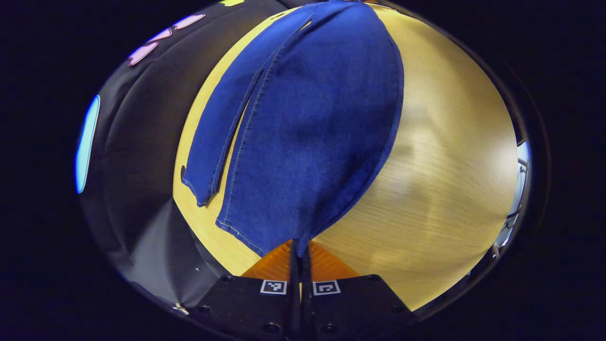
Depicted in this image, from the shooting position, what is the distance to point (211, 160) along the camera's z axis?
0.231 m

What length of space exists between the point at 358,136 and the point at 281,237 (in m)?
0.142

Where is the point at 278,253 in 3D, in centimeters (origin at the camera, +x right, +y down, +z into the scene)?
(-1.9, 7.4, 10.7)

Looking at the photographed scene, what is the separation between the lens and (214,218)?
0.243 meters

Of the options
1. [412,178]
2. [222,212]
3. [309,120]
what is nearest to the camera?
[412,178]

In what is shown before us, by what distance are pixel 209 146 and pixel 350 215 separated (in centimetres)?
25.7

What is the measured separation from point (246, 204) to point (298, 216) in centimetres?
7.8

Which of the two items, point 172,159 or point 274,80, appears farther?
point 172,159

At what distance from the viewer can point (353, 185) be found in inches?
4.87

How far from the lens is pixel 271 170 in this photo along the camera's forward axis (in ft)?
0.540

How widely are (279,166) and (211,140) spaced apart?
16.7 centimetres

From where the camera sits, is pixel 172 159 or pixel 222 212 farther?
pixel 172 159

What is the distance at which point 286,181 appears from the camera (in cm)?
15.5

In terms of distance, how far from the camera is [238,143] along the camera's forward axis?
7.70 inches

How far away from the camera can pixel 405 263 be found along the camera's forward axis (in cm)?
9.5

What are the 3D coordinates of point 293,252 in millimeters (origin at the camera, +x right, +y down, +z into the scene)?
(-7, 74, 110)

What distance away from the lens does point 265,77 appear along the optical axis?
0.579ft

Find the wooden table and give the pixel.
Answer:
(450, 179)
